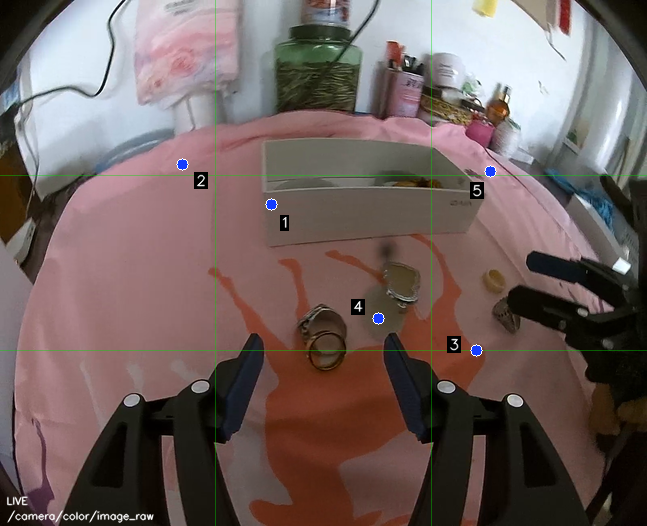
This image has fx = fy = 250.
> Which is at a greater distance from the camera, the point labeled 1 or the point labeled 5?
the point labeled 5
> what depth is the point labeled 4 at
about 5.8 inches
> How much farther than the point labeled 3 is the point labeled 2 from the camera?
about 4.1 inches
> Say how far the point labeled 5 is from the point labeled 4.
about 14.1 inches
